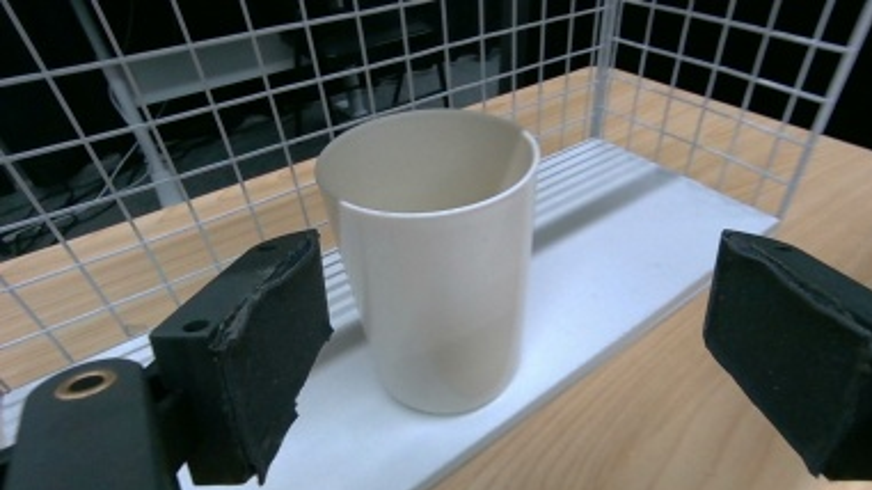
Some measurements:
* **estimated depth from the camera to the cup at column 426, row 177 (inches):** 7.8
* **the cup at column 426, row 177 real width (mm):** 61
